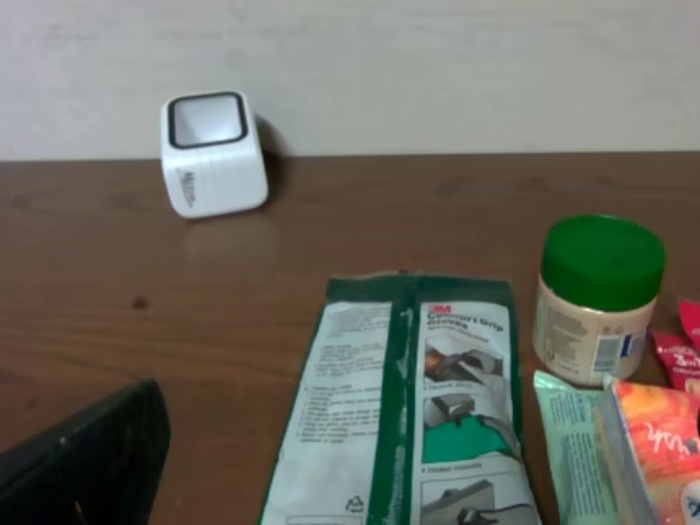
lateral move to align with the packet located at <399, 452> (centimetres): 1.3 to the left
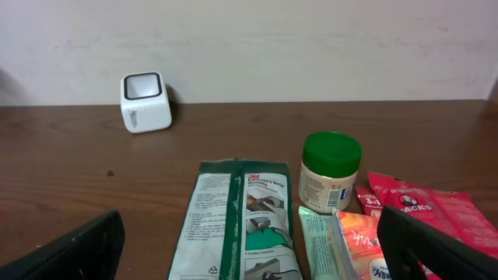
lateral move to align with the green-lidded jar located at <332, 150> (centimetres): 9.7 to the right
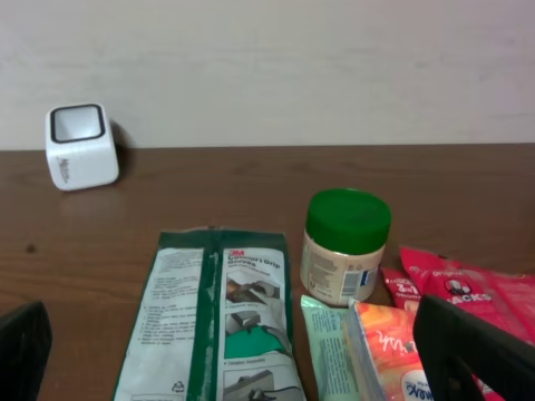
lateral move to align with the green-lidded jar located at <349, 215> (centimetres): 9.7 to the right
